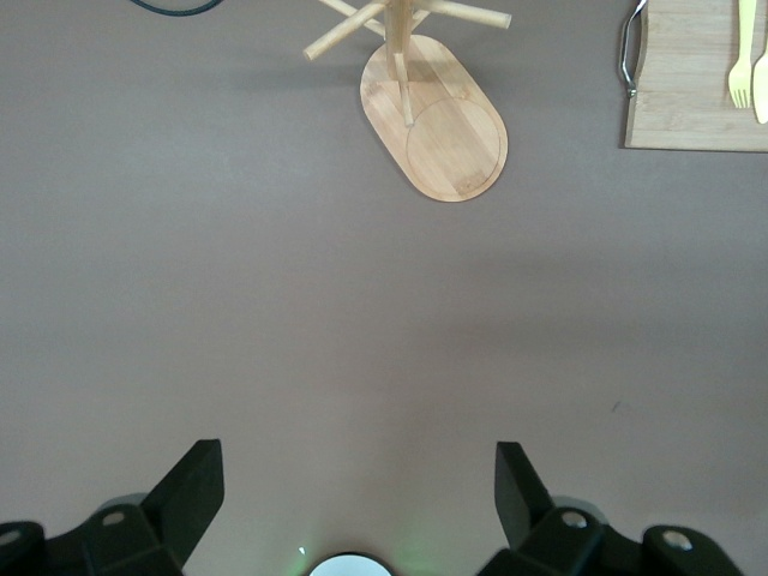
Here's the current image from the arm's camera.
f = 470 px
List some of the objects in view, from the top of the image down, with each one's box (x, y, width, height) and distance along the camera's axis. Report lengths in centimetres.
- wooden tray: [625, 0, 143, 151]; 56.1 cm
- yellow fork: [728, 0, 28, 108]; 56.2 cm

